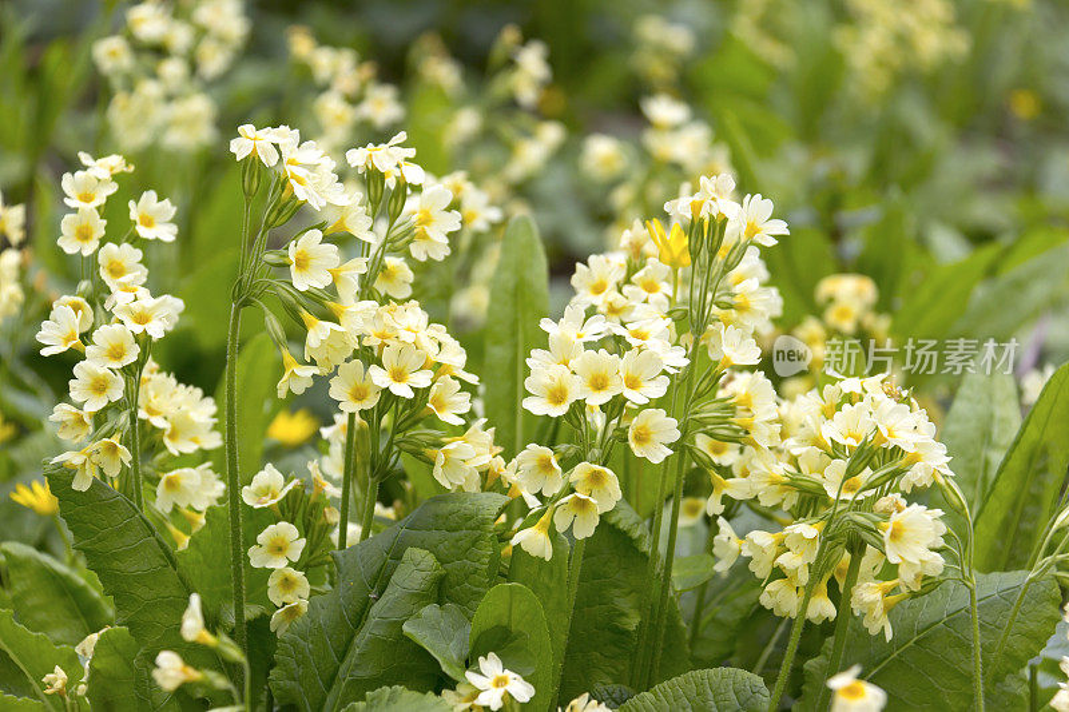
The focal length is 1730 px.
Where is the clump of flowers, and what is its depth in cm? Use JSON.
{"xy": [123, 357], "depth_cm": 61.2}
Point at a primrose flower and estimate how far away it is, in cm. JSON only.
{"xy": [497, 683], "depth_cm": 59.5}
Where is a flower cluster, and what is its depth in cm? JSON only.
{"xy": [655, 353], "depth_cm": 60.8}
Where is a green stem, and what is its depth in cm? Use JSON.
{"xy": [234, 485], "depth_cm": 62.8}
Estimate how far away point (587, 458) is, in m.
0.611
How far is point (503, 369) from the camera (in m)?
0.780
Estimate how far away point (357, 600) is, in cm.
63.9
